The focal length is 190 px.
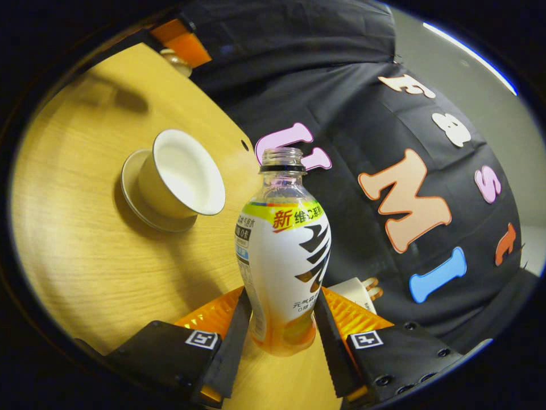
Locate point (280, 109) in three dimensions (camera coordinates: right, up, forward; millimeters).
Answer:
(28, 516, 764)

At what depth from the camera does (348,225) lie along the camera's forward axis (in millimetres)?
646

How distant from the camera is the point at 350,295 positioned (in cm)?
37.3

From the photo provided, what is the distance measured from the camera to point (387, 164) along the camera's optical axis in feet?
2.06

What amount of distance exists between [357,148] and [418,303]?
776 mm

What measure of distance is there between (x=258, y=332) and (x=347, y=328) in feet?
0.26

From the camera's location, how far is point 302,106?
0.74 metres

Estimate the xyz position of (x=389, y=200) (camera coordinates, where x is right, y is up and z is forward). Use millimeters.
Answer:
(450, 22, 604)

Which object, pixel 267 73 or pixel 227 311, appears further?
pixel 267 73

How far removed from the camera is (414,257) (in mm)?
514

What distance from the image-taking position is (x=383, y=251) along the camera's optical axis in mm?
572

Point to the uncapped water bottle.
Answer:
(284, 250)

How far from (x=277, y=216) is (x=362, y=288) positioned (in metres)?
0.42

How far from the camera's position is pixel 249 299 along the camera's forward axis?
11.2 cm

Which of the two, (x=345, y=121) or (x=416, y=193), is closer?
(x=416, y=193)

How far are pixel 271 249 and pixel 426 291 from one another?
771mm

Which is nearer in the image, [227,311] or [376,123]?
[227,311]

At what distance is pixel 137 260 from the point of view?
10.4 centimetres

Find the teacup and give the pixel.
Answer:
(181, 173)
